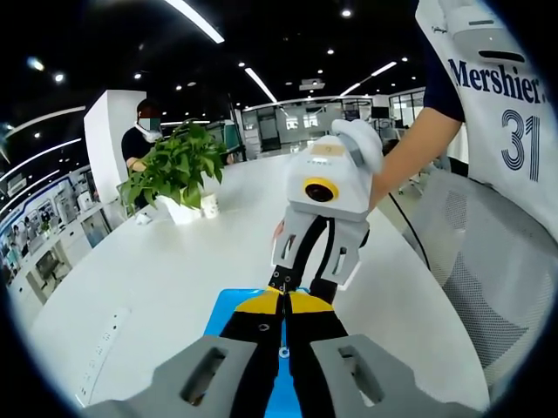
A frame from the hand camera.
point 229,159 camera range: 2004 mm
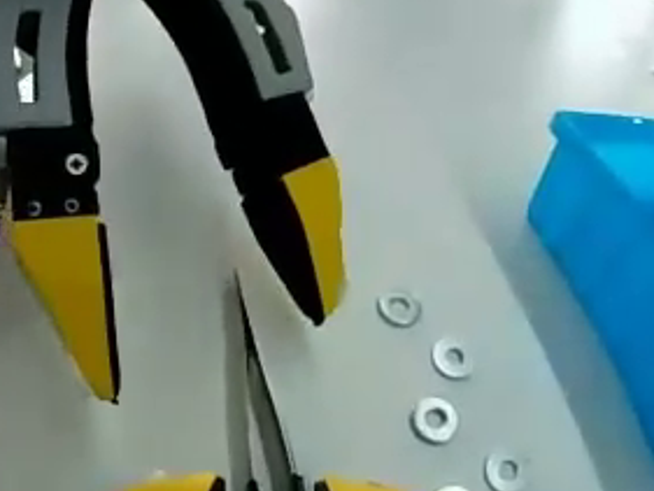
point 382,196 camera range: 214 mm
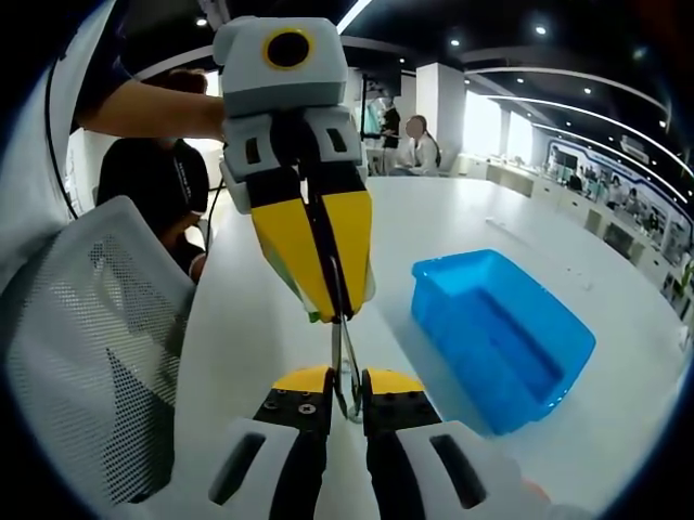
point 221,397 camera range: 135 mm
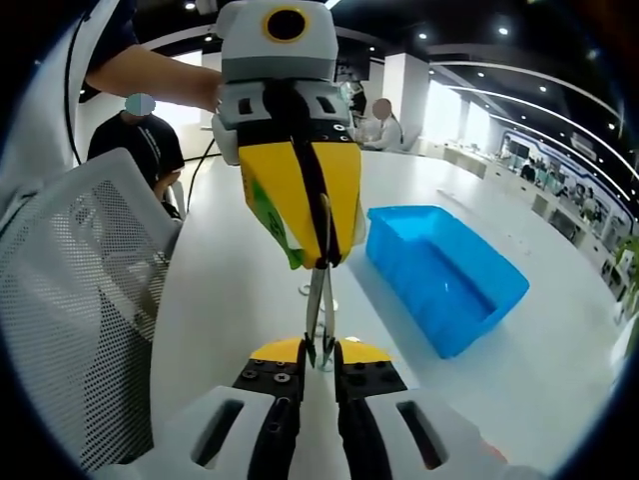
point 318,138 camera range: 83 mm
